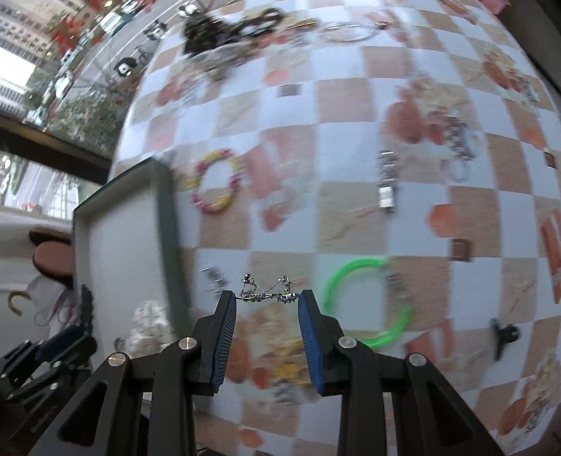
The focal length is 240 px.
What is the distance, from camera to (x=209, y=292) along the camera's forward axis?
0.773 ft

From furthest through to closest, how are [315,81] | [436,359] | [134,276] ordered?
[134,276], [315,81], [436,359]

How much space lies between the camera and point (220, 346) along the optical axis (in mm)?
74

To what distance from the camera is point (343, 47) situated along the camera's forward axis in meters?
0.242

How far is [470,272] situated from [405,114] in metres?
0.168

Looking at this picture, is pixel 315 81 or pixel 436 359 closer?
pixel 436 359

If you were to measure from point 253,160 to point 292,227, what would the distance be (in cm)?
8.5

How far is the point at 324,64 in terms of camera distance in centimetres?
24.4

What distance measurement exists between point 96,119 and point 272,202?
12.037 feet

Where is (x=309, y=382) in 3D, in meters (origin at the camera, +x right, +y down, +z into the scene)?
(0.029, 0.141, 0.186)

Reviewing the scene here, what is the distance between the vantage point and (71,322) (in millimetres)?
426

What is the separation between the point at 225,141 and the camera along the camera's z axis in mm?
262

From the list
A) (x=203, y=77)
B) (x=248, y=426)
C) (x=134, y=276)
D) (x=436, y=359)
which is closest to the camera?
(x=436, y=359)

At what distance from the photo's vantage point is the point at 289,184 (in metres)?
0.230

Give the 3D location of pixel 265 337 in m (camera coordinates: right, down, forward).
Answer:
(-0.014, 0.104, 0.211)

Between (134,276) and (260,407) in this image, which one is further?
(134,276)

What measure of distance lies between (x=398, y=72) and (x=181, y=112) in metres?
0.294

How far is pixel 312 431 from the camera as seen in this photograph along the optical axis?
0.580 feet

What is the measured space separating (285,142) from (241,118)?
0.069m

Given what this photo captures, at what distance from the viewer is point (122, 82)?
2312 mm

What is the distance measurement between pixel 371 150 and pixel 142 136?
1.071 ft

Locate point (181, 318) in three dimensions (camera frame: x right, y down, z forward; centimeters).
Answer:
(-10.2, 9.3, 22.0)

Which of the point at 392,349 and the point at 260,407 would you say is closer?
the point at 392,349
